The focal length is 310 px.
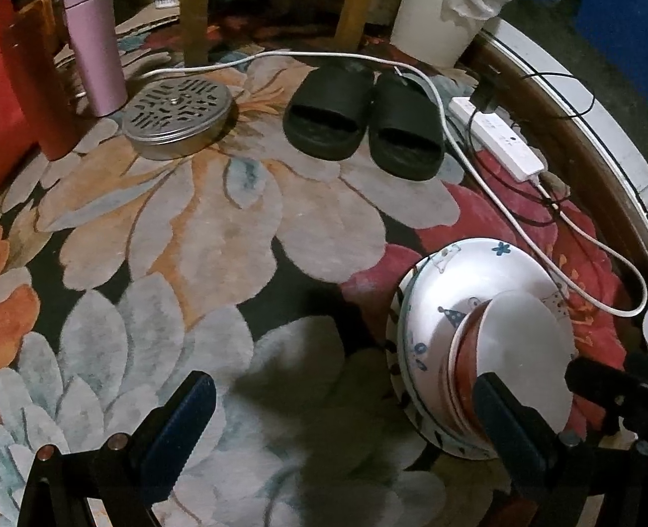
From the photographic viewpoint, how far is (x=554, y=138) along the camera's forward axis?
45.3 cm

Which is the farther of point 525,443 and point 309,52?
point 309,52

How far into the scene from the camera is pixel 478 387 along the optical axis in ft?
0.316

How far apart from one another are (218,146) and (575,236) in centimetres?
53.8

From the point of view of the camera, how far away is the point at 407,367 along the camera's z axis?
7.95 inches

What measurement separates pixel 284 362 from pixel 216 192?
0.591 ft

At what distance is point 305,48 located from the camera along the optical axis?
470mm

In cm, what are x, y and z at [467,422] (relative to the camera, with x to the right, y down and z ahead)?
(8.4, 9.3, 15.1)

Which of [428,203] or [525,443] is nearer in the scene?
[525,443]

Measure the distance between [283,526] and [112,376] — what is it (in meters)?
0.182

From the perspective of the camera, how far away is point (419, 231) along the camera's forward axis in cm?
31.7

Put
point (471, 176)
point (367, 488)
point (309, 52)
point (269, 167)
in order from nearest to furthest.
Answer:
point (367, 488) < point (269, 167) < point (471, 176) < point (309, 52)

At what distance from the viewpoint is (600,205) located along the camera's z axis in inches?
15.66

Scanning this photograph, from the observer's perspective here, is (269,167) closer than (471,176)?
Yes

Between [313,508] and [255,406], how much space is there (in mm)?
95

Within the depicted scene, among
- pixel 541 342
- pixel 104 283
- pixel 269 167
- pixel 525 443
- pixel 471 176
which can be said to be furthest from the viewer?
pixel 471 176

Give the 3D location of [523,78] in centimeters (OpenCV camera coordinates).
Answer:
(41.3, -41.2, 47.5)

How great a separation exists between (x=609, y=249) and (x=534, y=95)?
1.182 feet

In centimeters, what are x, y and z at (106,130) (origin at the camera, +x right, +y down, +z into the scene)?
(-30.0, -18.7, 31.9)

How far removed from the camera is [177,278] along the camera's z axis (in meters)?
0.251

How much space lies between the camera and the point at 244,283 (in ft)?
0.850

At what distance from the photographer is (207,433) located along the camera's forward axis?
7.86 inches

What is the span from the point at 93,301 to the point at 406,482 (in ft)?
1.038
